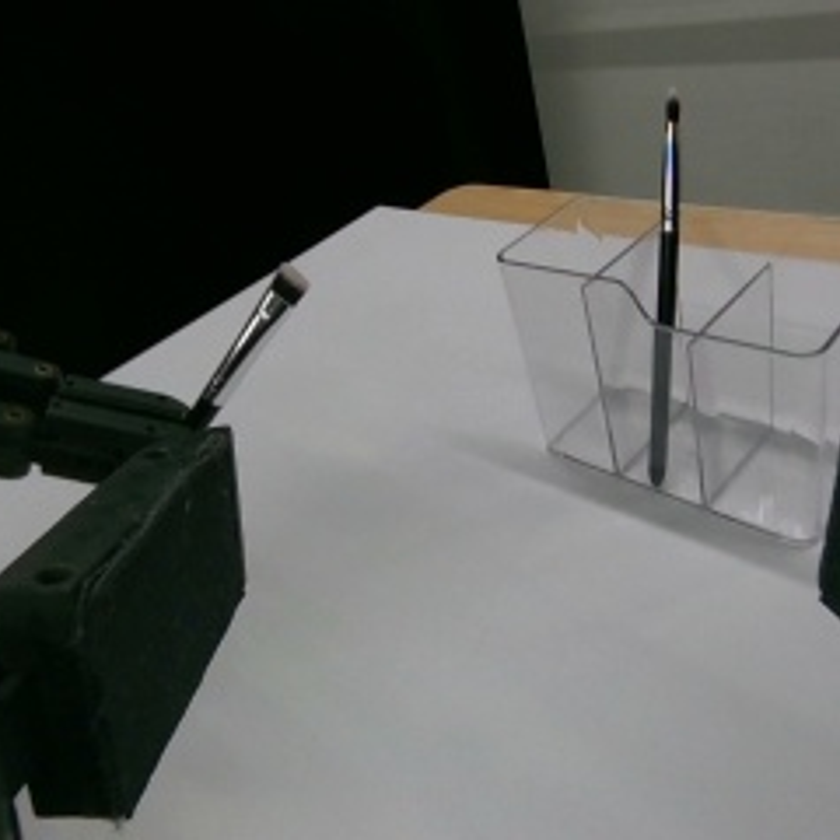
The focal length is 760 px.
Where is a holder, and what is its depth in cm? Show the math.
Location: (782, 295)
Edge pixels: (676, 497), (697, 207)
Apparent size = √((697 − 676)² + (497 − 207)²) = 291 px
Actual size ≈ 11.4 cm
Distance = focal length × actual size ÷ apparent size = 760 × 11.4 ÷ 291 = 29.8 cm
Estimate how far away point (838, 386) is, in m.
0.242
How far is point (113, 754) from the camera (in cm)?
6.7
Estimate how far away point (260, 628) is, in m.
0.315
